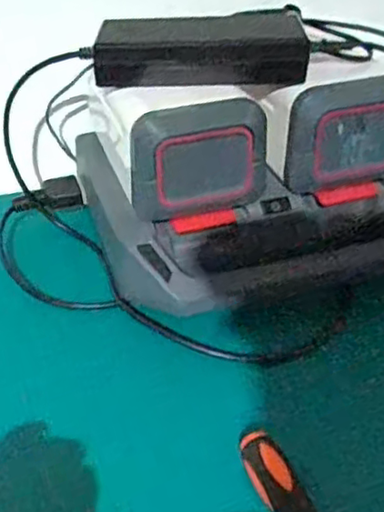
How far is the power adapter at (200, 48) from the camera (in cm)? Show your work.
Endpoints: (92, 51), (309, 46)
Actual size: about 18.1 cm
Size in pixels = sqrt((309 - 92)^2 + (51 - 46)^2) = 217 px
Focal length: about 630 px
Distance = focal length * actual size / size in pixels = 630 * 18.1 / 217 = 52.5 cm
